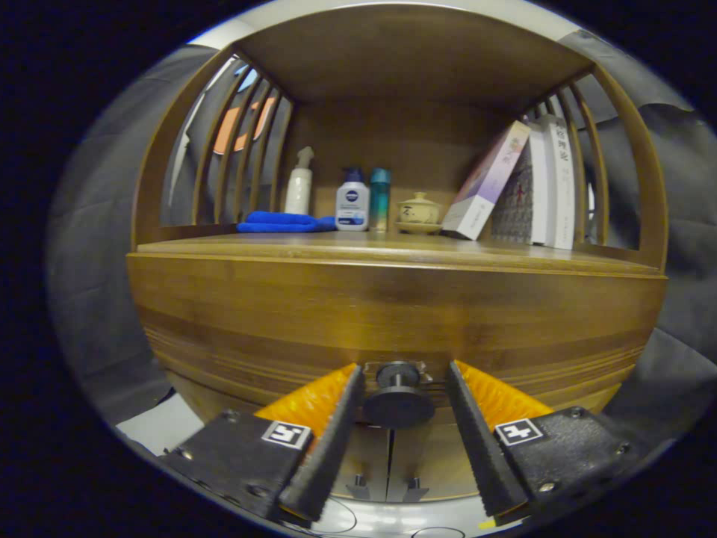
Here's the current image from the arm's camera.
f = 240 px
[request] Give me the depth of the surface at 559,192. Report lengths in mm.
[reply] 237
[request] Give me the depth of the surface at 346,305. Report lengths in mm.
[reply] 134
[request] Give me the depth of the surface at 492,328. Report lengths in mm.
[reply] 124
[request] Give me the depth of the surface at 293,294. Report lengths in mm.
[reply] 137
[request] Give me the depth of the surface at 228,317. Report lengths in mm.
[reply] 150
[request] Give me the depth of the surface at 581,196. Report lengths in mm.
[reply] 216
